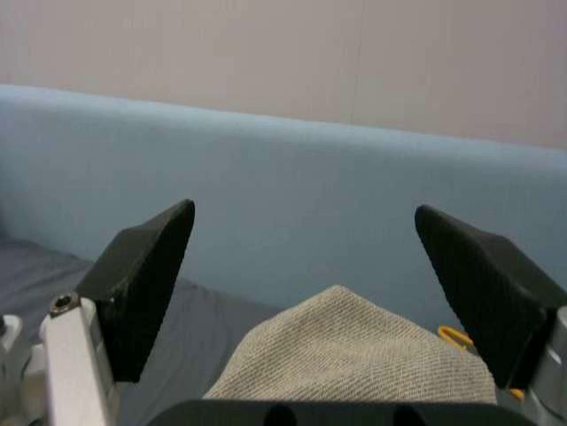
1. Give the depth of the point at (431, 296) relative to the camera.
0.721 m
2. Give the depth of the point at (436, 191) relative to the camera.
0.680 m
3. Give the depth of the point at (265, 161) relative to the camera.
0.745 m
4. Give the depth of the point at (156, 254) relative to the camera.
0.095 m
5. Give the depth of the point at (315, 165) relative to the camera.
0.723 m
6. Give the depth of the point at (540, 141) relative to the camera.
0.734 m
